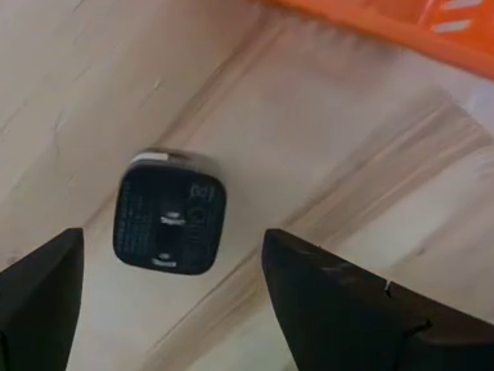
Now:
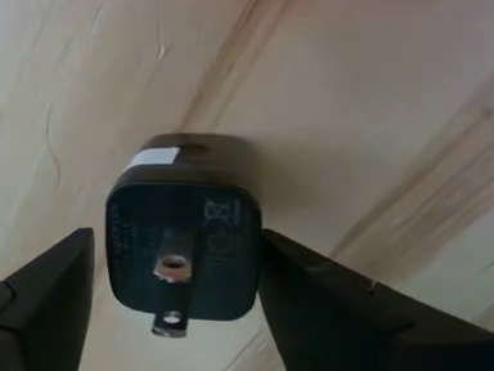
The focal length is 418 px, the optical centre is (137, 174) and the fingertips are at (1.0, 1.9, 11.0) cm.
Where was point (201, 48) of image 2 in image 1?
[184, 86]
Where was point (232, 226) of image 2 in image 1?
[206, 202]
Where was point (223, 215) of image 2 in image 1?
[202, 195]
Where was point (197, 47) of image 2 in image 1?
[182, 85]
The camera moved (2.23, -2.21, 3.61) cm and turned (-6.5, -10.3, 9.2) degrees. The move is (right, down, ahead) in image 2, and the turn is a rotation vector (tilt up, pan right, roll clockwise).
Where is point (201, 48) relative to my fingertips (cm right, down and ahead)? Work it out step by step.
Match in image 1: (184, 86)
Lens distortion: small
Without the rotation = (184, 86) rotated by (6.5, 10.3, -9.2) degrees = (245, 18)
Disparity in x = 245 - 201 = 44 px
Pixels from centre = 245 - 137 = 108 px
Depth = (focal length * move right - pixels from centre * move ahead) / disparity = (418 * 2.23 - 108 * 3.61) / 44 = (932.14 - 389.88) / 44 = 542.26 / 44 = 12.3 cm
Right of the camera = (x - centre x) * depth / focal length = (201 - 137) * 12.3 / 418 = 1.9 cm
Down from the camera = (y - centre y) * depth / focal length = (48 - 174) * 12.3 / 418 = -3.7 cm
Offset = (right, down, depth) - fingertips = (1.9, -3.7, 12.3) - (1.0, 1.9, 11.0) = (0.9, -5.6, 1.3) cm
Would closing now pinch that exact spot? no
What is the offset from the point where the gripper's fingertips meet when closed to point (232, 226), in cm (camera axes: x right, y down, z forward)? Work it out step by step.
Match in image 1: (206, 202)
Lens distortion: small
Without the rotation = (206, 202) rotated by (6.5, 10.3, -9.2) degrees = (286, 137)
Disparity in y = 137 - 226 = -89 px
Pixels from centre = 137 - 174 = -37 px
Depth = (focal length * move down - pixels from centre * move ahead) / disparity = (418 * (-2.21) - (-37) * 3.61) / (-89) = (-923.78 - (-133.57)) / (-89) = -790.21 / (-89) = 8.9 cm
Right of the camera = (x - centre x) * depth / focal length = (232 - 137) * 8.9 / 418 = 2.0 cm
Down from the camera = (y - centre y) * depth / focal length = (226 - 174) * 8.9 / 418 = 1.1 cm
Offset = (right, down, depth) - fingertips = (2.0, 1.1, 8.9) - (1.0, 1.9, 11.0) = (1.0, -0.8, -2.1) cm
Would closing now pinch that exact spot? maybe
